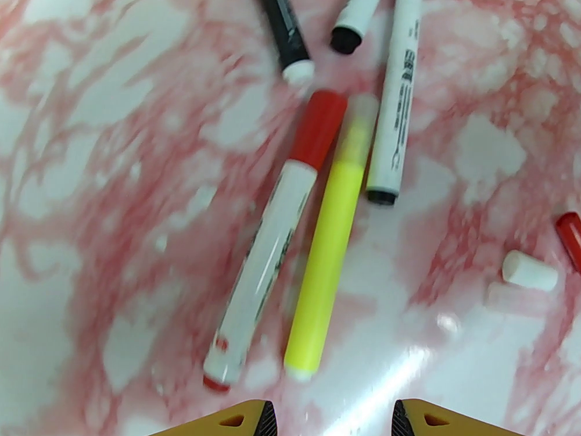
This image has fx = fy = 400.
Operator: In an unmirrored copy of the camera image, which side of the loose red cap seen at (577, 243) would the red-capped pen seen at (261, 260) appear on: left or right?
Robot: Left
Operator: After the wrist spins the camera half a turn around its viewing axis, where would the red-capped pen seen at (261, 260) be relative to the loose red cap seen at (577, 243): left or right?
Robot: Right
